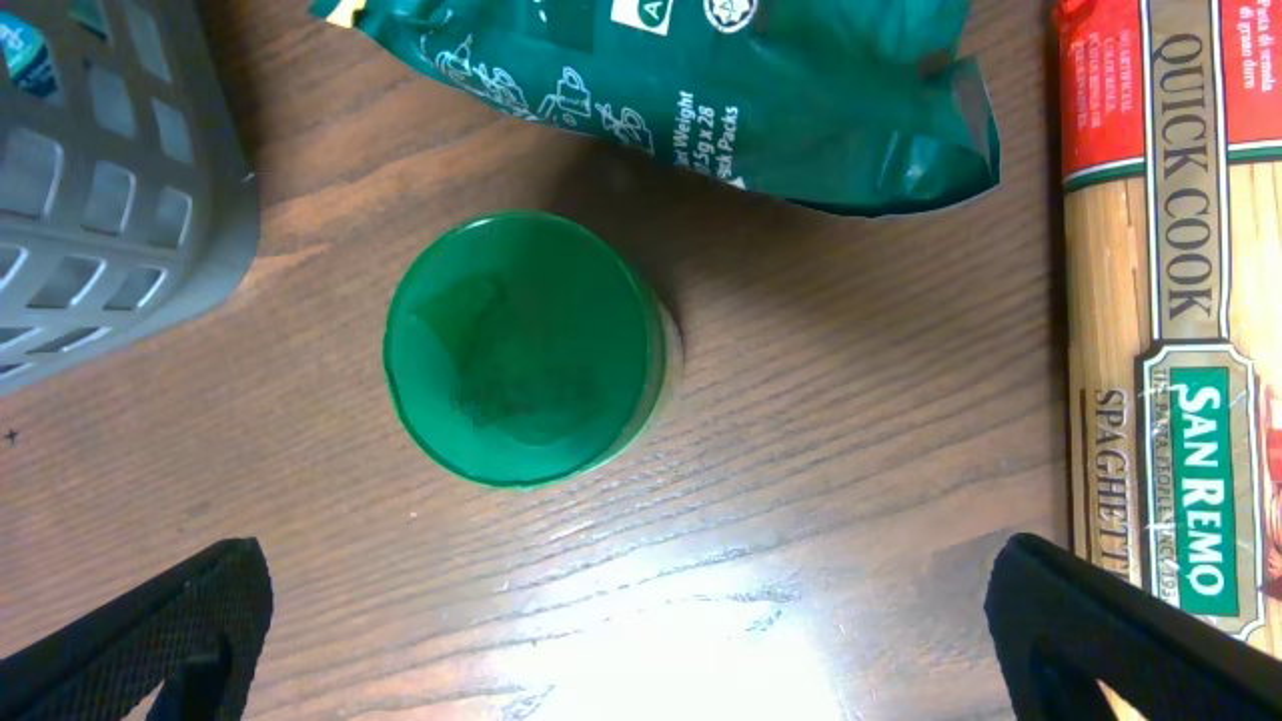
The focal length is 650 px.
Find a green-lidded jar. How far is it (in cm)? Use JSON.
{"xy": [525, 349], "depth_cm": 15.0}
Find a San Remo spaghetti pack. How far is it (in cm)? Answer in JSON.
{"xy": [1172, 341], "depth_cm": 17.7}
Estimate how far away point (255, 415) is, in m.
0.253
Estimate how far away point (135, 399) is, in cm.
26.1
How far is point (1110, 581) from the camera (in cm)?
7.6
